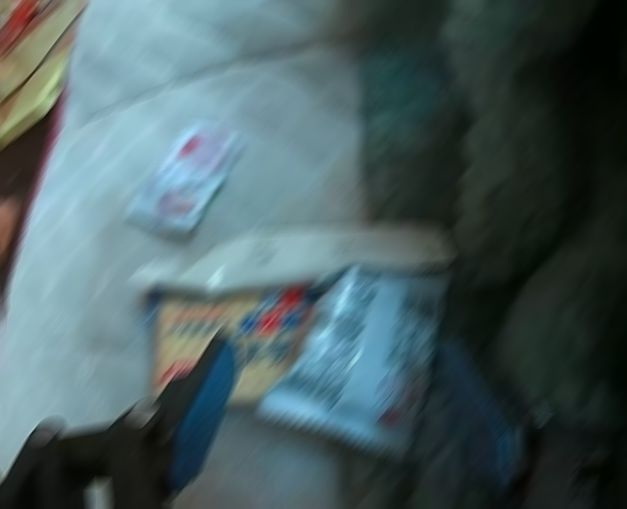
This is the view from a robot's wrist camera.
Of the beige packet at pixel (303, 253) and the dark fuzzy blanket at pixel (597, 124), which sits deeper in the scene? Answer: beige packet
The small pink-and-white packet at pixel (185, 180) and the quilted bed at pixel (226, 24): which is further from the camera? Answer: quilted bed
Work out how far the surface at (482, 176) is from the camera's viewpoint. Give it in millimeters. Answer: 127
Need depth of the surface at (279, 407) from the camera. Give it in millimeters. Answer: 126
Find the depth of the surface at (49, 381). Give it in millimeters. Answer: 209
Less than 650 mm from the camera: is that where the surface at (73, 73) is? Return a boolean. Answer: True
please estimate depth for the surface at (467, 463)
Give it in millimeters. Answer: 110
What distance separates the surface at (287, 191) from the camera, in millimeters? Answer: 222
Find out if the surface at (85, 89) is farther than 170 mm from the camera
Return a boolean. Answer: True
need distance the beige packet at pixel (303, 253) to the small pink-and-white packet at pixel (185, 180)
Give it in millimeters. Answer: 103
